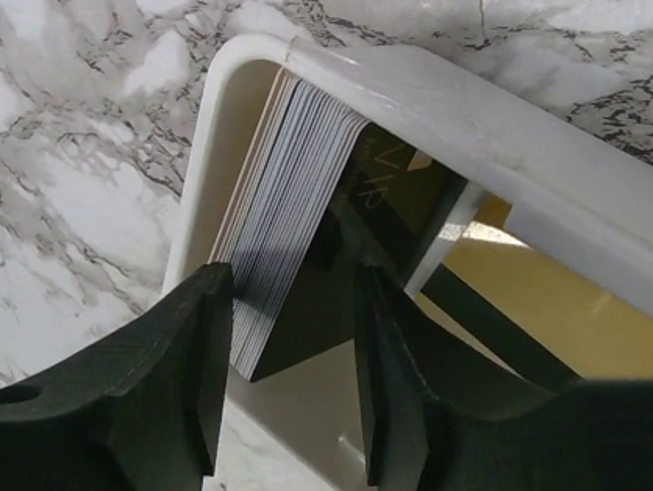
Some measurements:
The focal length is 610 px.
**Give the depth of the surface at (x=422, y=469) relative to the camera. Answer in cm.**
6.0 centimetres.

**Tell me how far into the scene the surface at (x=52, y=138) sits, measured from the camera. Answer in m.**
0.275 metres.

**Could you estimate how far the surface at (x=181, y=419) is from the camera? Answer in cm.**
9.7 centimetres.

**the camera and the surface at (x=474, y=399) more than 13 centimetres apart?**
No.

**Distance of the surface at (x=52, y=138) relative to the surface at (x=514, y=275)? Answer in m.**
0.214 metres.

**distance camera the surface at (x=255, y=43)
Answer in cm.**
11.8 centimetres.

